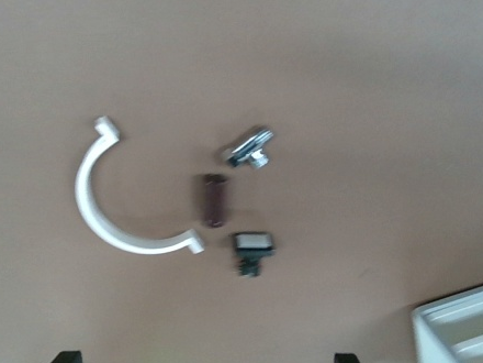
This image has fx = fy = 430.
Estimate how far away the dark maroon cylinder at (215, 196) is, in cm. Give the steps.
Actual size ≈ 6.5 cm
Opposite edges: (215, 174), (215, 227)
Apparent size = 227 − 174 = 53 px
Depth = focal length × actual size ÷ apparent size = 430 × 6.5 ÷ 53 = 52.7 cm
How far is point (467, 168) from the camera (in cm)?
55.5
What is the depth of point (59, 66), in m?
0.45
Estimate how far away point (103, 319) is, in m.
0.60
